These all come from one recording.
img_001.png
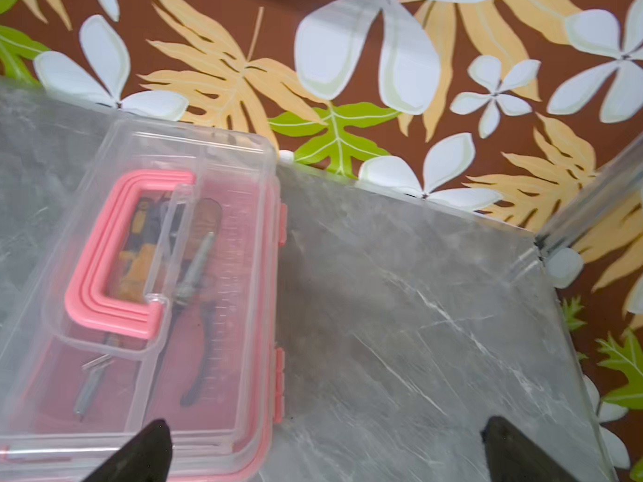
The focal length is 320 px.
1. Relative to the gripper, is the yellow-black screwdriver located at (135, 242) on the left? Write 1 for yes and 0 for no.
1
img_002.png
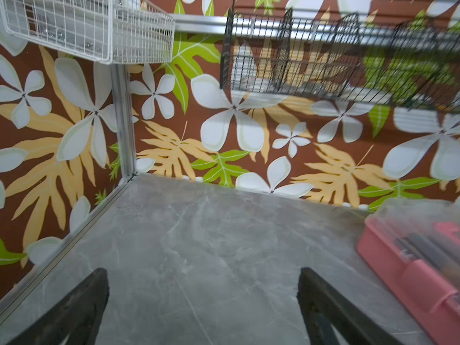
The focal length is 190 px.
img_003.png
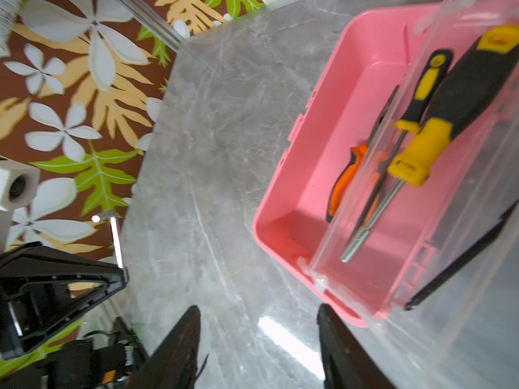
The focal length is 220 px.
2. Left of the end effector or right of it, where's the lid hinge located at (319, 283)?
right
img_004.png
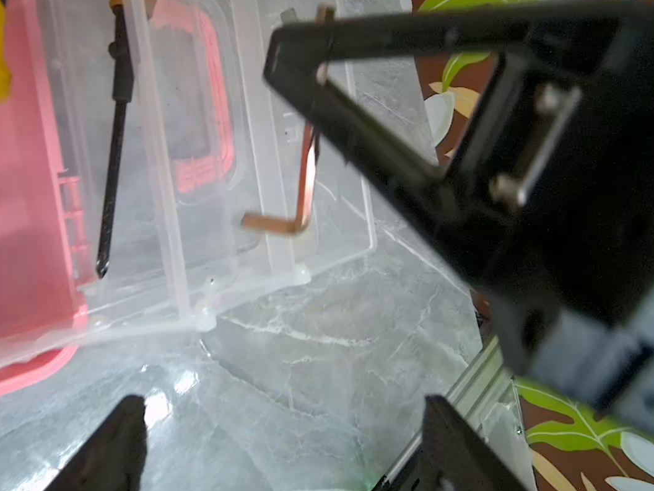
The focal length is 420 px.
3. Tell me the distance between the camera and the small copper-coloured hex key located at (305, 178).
roughly 17.0 centimetres
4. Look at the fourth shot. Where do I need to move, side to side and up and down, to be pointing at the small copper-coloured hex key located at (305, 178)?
right: 1.1 centimetres and up: 1.4 centimetres
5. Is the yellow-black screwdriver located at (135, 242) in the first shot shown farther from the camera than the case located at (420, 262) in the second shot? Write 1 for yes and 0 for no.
0
